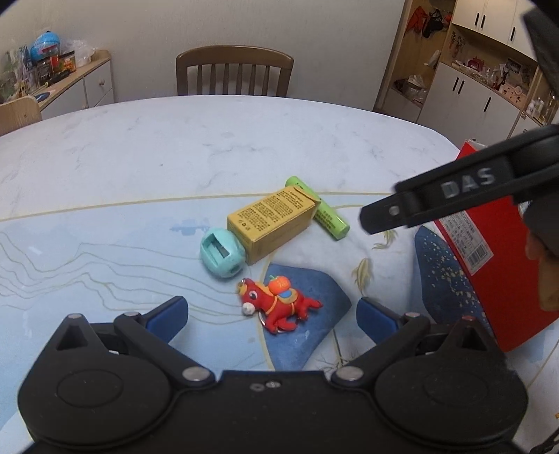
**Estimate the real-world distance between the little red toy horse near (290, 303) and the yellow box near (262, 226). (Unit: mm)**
around 60 millimetres

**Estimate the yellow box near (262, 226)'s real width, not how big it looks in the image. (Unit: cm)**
around 4.1 centimetres

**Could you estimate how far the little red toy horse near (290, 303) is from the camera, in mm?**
around 172 millimetres

